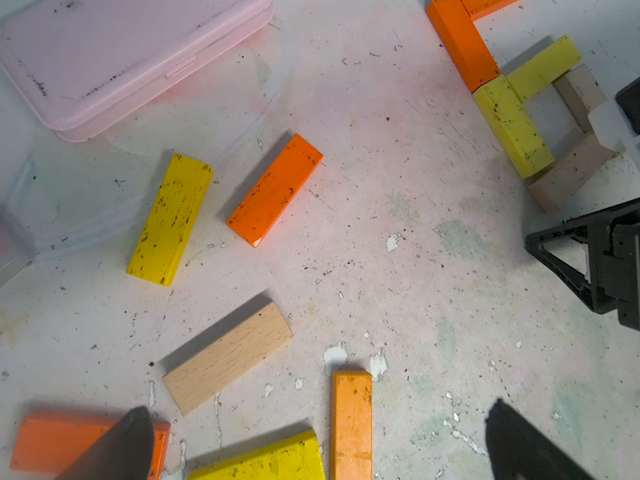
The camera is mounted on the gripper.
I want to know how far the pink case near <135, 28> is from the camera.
10.0 inches
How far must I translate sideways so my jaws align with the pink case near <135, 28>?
Left by 5.3 inches
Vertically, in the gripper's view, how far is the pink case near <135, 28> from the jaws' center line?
Up by 3.4 inches
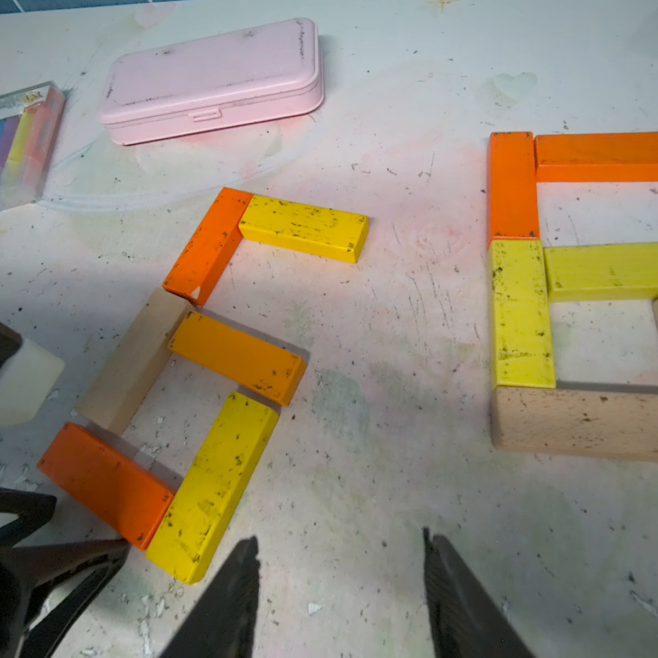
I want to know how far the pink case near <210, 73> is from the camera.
12.6 inches
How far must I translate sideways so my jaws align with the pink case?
Left by 4.3 inches
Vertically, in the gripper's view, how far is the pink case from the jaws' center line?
Up by 5.4 inches
